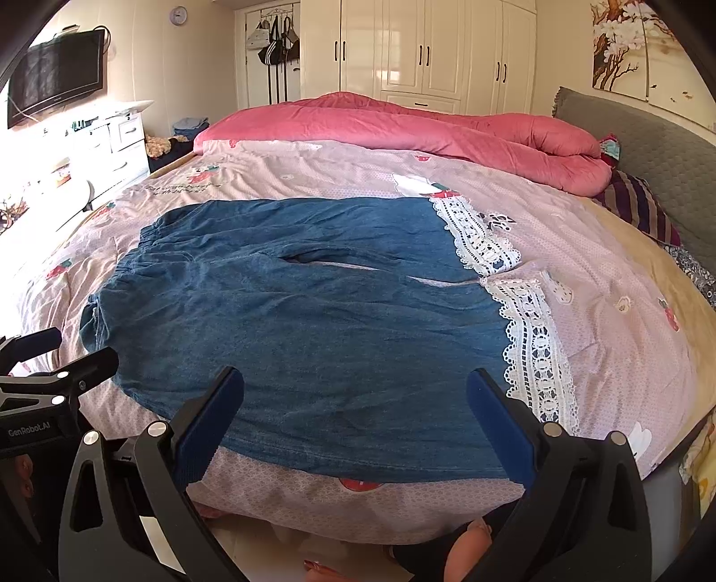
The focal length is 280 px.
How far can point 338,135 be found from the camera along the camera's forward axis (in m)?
0.71

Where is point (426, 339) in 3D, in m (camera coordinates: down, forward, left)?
(0.035, 0.210, -0.056)

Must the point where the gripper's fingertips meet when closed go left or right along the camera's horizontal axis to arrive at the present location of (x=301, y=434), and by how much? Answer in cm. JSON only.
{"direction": "left", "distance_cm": 3.6}

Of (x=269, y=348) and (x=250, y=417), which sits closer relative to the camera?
(x=250, y=417)

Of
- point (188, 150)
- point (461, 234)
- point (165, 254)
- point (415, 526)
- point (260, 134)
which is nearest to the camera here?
point (415, 526)

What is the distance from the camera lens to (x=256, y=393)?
180mm

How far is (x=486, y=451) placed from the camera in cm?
14.6

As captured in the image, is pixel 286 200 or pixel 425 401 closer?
pixel 425 401

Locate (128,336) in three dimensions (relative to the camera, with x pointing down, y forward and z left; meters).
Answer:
(0.040, 0.192, 0.214)

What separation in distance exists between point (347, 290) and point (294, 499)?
180 millimetres

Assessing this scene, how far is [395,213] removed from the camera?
1.280ft

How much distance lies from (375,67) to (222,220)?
2.62 m

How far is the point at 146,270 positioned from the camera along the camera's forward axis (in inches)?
10.13

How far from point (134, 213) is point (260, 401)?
53.3 centimetres

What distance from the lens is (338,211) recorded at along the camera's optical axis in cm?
38.2

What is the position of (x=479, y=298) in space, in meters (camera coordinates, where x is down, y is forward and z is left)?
(0.004, 0.234, -0.114)

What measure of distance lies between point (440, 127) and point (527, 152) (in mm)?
315

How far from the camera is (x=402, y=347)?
20.8 centimetres

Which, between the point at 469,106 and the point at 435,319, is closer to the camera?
the point at 435,319

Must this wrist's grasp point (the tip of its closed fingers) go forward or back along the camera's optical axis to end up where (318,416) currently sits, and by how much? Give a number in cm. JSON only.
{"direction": "forward", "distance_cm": 4.1}

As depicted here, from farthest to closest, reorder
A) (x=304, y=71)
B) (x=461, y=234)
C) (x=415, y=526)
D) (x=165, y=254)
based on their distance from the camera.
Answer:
(x=304, y=71)
(x=461, y=234)
(x=165, y=254)
(x=415, y=526)

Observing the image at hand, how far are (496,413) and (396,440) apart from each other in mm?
99

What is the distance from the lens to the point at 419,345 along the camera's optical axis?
20.8 centimetres

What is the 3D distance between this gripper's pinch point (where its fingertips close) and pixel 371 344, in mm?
81

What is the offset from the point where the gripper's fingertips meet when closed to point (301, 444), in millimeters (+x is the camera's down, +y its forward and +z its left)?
(60, 27, 36)

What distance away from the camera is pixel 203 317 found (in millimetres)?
228

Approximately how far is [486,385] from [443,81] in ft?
9.52
